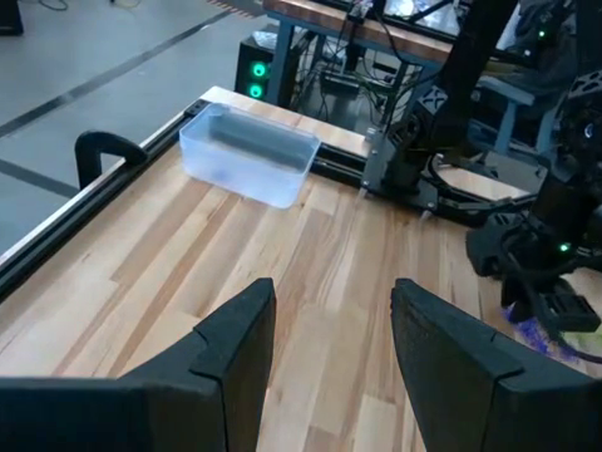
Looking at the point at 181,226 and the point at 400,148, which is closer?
the point at 181,226

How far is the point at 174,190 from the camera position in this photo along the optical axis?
0.568 meters

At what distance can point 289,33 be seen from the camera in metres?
1.627

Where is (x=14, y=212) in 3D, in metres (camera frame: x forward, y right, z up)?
(1.589, -1.134, 0.052)

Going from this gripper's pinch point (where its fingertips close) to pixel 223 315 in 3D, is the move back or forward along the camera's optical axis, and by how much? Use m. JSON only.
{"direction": "back", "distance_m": 0.030}

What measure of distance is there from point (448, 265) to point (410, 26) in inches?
50.88

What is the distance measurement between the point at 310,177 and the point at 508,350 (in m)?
0.604

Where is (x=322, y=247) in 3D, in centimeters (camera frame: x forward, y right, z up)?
(54.9, 2.9, -3.0)

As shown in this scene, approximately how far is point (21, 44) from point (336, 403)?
10.575 feet

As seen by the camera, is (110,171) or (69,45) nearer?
(110,171)

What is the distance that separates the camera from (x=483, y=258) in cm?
44.7

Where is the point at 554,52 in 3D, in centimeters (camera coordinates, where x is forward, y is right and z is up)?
(149.8, 94.0, 64.3)

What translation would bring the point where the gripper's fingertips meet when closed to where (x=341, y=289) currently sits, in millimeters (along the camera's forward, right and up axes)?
(393, 40, -58)

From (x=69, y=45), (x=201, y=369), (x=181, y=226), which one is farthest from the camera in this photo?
(x=69, y=45)

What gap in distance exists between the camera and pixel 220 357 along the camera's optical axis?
0.210 ft

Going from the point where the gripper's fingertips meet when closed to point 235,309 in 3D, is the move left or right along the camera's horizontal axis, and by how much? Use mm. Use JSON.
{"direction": "left", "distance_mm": 23}

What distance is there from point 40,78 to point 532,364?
2.942 metres

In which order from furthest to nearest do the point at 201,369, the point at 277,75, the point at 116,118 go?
the point at 116,118 → the point at 277,75 → the point at 201,369

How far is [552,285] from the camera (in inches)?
17.33

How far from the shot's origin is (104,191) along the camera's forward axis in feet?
1.695

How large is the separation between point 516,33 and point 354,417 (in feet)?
5.576

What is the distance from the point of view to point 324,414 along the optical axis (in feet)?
1.246

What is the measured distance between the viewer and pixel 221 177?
1.923 ft

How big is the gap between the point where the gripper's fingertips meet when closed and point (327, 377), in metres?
0.329

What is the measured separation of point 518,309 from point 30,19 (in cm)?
367.3

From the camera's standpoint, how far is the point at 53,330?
1.251 ft

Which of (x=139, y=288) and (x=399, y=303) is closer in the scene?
(x=399, y=303)
